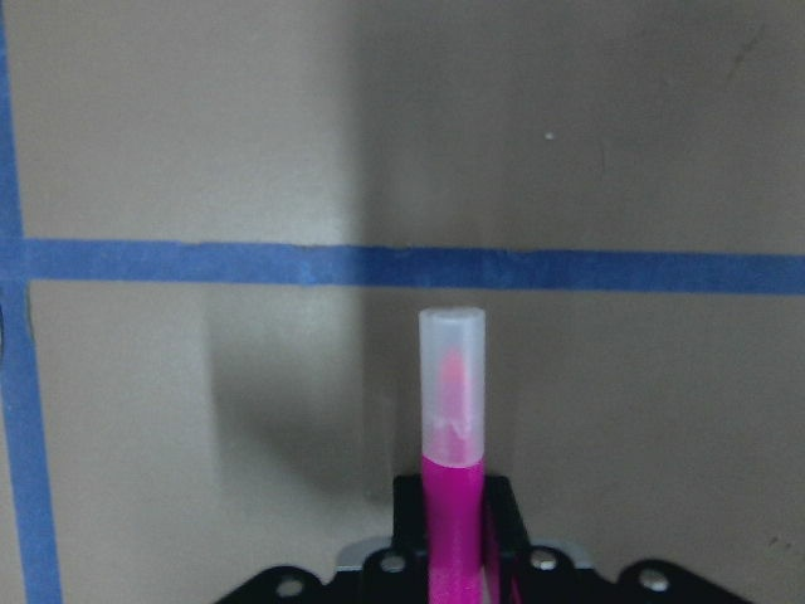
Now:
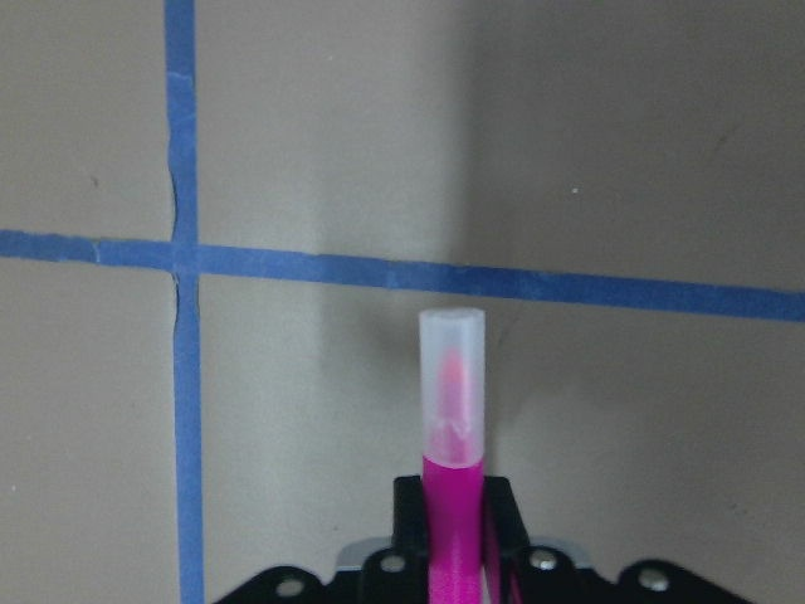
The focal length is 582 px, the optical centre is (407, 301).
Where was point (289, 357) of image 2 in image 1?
[170, 391]
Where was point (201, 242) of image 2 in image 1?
[28, 235]
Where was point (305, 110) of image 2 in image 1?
[164, 35]
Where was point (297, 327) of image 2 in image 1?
[177, 348]
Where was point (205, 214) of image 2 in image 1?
[31, 194]
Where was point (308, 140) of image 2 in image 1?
[173, 79]
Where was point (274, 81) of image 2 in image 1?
out of view
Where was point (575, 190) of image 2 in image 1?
[549, 135]
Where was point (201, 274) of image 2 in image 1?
[32, 281]
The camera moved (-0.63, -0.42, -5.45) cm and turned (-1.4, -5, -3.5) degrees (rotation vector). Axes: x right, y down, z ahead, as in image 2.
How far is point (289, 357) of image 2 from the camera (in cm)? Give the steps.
Match in image 1: (170, 391)
Lens distortion: small
Without the rotation = (170, 391) rotated by (1.4, 5, 3.5) degrees = (224, 361)
Parallax in x = 224 - 289 = -65 px
Pixels from centre = 224 - 407 = -183 px
Depth = (focal length * move right - pixels from centre * move ahead) / parallax = (582 * (-0.63) - (-183) * (-5.45)) / (-65) = (-366.66 - 997.35) / (-65) = -1364.01 / (-65) = 21.0 cm
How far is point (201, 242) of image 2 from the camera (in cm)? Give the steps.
Match in image 1: (28, 235)
Lens distortion: small
Without the rotation = (28, 235) rotated by (1.4, 5, 3.5) degrees = (100, 204)
Parallax in x = 100 - 201 = -101 px
Pixels from centre = 100 - 407 = -307 px
Depth = (focal length * move right - pixels from centre * move ahead) / parallax = (582 * (-0.63) - (-307) * (-5.45)) / (-101) = (-366.66 - 1673.15) / (-101) = -2039.81 / (-101) = 20.2 cm
